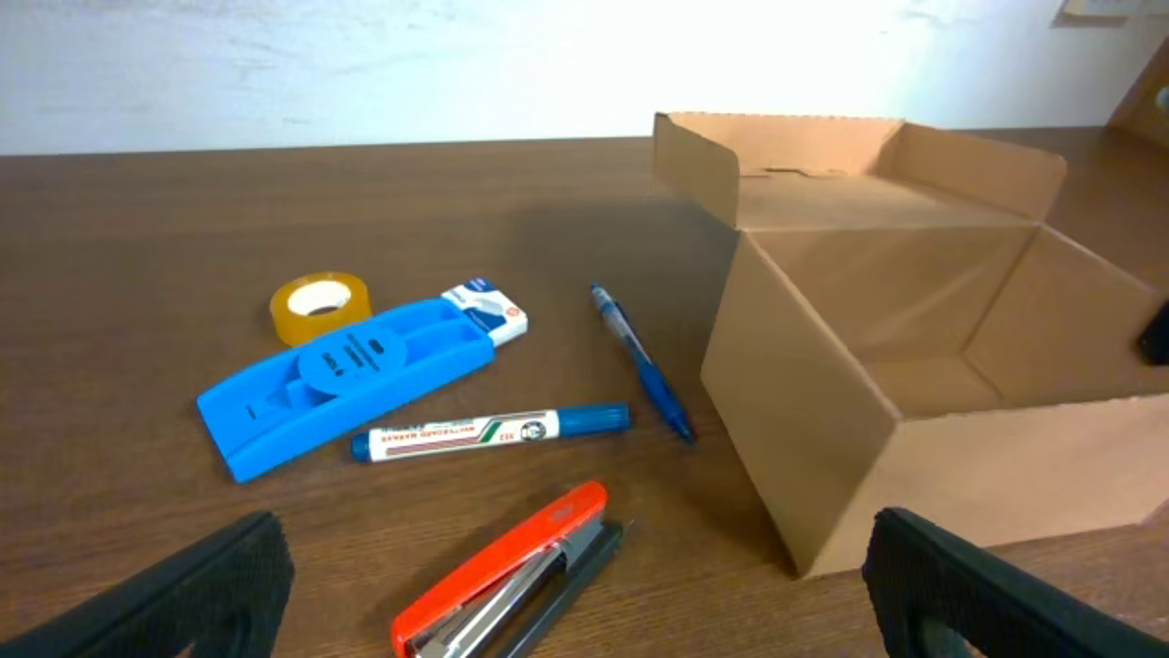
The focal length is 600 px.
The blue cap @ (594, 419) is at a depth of 31 cm.
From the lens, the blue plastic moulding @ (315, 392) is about 29 cm away.
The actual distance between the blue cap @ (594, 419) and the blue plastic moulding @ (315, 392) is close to 14 cm.
